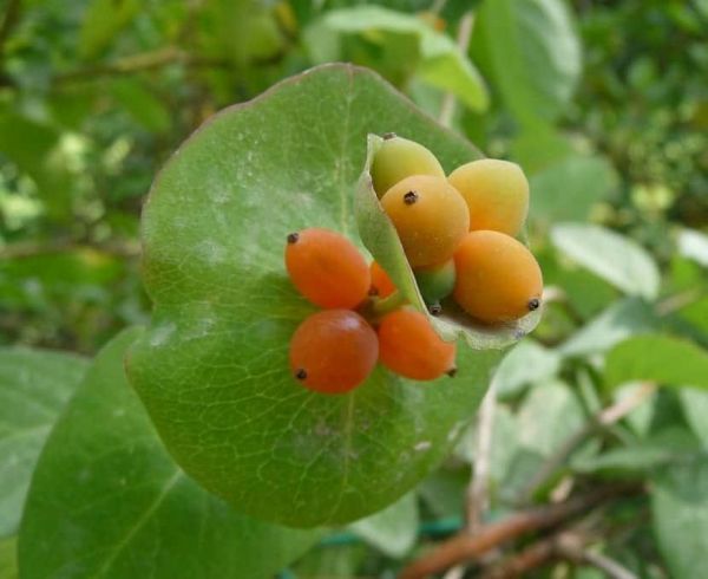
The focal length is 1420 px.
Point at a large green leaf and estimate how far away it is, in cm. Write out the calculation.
Position in the image: (262, 310)
Opposite edges: (269, 93), (297, 522)
Size in pixels = sqrt((297 - 269)**2 + (522 - 93)**2) = 430 px
True size ~ 4.7 cm
Depth = focal length * true size / size in pixels = 1420 * 4.7 / 430 = 15.5 cm
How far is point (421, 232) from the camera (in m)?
0.129
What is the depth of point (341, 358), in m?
0.145
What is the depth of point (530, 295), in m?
0.131
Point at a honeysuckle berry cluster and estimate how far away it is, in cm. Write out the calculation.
Position in the image: (439, 264)
Opposite edges: (293, 375), (524, 176)
Size in pixels = sqrt((524 - 293)**2 + (375 - 176)**2) = 305 px
True size ~ 2.9 cm
Depth = focal length * true size / size in pixels = 1420 * 2.9 / 305 = 13.5 cm
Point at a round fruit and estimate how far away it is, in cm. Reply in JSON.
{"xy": [427, 218], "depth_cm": 12.8}
